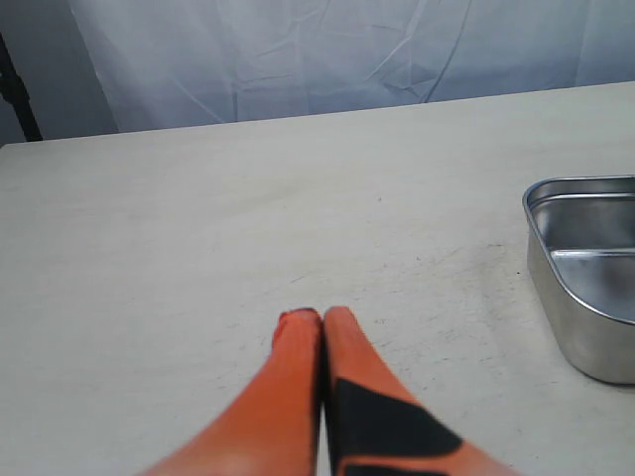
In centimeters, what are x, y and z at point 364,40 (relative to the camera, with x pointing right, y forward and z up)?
(6.4, 65.4, 23.4)

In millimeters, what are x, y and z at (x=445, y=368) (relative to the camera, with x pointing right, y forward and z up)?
(81, 309, -96)

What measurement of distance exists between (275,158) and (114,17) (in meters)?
0.286

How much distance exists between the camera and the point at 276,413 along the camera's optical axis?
7.3 cm

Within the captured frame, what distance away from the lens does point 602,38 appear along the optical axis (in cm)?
65.7

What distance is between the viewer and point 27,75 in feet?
2.190

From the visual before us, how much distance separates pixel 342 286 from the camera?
0.379 metres

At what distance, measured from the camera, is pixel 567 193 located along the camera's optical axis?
366 mm

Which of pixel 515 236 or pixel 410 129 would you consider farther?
pixel 410 129

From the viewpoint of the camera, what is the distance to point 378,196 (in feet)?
1.575

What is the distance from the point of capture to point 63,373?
334 mm

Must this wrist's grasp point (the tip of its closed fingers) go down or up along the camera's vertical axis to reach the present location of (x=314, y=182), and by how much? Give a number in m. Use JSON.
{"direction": "up", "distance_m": 0.066}

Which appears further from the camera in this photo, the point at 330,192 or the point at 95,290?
the point at 330,192

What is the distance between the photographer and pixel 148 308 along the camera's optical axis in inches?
14.90

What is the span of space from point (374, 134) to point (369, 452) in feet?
1.821

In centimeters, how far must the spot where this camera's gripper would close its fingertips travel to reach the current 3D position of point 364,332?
22.7

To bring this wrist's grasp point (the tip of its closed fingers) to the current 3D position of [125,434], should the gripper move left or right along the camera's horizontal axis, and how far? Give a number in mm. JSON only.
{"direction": "left", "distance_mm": 115}

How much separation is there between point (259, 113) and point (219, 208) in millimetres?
257

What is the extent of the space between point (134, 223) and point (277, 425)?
1.460 feet

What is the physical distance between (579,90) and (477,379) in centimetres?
49.4

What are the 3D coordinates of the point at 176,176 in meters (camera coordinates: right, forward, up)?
(-0.160, 0.555, 0.045)

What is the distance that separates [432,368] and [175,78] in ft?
1.753

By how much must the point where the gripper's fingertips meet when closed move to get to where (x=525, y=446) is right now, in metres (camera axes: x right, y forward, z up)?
(0.110, 0.145, -0.092)

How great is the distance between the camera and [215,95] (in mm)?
688

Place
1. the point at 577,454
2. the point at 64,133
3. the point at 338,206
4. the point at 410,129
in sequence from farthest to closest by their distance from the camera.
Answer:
1. the point at 64,133
2. the point at 410,129
3. the point at 338,206
4. the point at 577,454

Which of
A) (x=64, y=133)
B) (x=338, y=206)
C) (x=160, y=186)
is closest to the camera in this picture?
(x=338, y=206)
